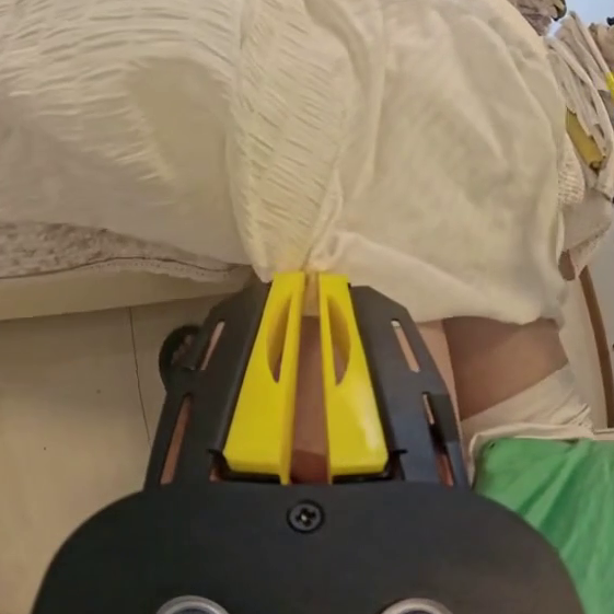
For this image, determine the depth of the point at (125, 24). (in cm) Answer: 7 cm.
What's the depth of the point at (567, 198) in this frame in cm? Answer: 40 cm.
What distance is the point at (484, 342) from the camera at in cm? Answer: 29 cm.
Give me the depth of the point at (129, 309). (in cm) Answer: 61 cm.
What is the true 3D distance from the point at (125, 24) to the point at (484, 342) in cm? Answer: 36 cm.
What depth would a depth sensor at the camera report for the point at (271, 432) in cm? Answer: 7 cm.
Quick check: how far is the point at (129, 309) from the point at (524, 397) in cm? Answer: 70 cm.
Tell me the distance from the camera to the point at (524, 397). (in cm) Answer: 26 cm.
